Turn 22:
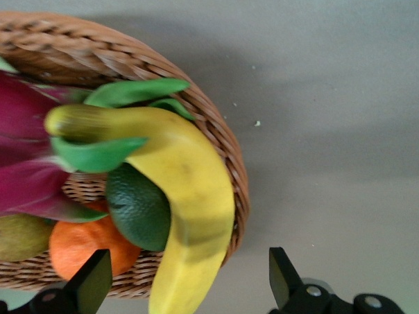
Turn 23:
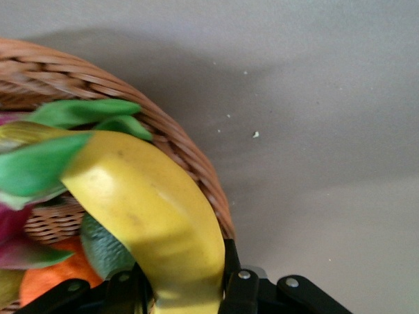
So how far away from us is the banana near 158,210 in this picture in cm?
10.6 centimetres
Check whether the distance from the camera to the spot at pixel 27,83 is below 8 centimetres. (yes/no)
No
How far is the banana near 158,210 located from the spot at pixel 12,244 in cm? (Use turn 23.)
10.3 centimetres
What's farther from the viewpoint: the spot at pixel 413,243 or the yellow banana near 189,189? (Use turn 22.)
The spot at pixel 413,243
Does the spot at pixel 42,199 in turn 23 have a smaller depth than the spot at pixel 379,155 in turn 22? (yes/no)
Yes
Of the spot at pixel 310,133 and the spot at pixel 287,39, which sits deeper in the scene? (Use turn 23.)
The spot at pixel 310,133
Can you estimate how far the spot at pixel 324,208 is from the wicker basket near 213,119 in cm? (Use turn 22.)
16.6 centimetres
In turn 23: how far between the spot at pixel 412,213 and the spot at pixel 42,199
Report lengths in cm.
26.7 centimetres
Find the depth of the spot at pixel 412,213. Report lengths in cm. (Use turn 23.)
22.4 centimetres
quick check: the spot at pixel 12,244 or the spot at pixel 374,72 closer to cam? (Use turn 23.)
The spot at pixel 12,244
